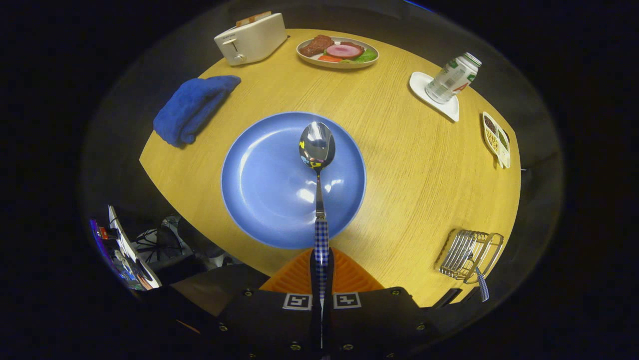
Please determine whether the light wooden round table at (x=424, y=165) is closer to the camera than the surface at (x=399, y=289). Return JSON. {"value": false}
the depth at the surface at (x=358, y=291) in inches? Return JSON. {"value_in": 2.9}
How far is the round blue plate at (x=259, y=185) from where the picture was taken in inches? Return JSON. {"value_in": 8.4}
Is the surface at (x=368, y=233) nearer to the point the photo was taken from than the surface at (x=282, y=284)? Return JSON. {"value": false}
